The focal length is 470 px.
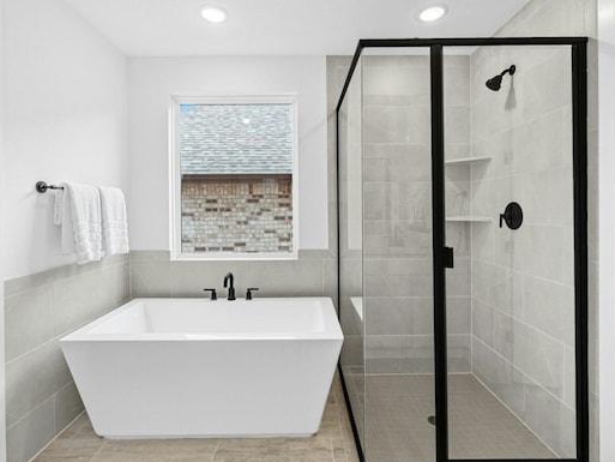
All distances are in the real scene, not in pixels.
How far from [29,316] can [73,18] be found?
1.72 m

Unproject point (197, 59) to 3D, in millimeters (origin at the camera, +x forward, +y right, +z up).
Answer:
(3549, -825, 1287)

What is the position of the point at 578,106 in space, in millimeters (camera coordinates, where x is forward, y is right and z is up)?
(2068, 1215, 559)

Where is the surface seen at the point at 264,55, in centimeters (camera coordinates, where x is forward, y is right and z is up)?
(353, -32, 131)

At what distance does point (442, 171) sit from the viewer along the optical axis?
212 centimetres

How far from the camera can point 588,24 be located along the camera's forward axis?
203 cm

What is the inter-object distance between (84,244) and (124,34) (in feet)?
4.81

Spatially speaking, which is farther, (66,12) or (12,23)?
(66,12)

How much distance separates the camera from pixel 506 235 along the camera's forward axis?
83.5 inches

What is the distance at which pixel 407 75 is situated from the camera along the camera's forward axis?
2.12 metres

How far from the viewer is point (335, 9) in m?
2.75

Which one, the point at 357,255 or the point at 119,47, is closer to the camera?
the point at 357,255

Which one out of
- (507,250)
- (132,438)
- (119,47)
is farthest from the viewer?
(119,47)

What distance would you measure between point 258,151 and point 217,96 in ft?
1.69

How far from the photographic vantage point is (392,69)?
2133mm

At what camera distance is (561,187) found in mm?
2104

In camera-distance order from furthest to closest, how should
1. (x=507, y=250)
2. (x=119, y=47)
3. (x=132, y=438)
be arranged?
(x=119, y=47) > (x=132, y=438) > (x=507, y=250)

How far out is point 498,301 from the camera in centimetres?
214

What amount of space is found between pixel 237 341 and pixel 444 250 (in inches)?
43.4

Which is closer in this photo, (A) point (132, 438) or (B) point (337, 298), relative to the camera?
(A) point (132, 438)

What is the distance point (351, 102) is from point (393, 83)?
454 millimetres

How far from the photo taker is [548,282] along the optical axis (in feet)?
6.96

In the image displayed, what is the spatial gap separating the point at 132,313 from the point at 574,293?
2653 mm
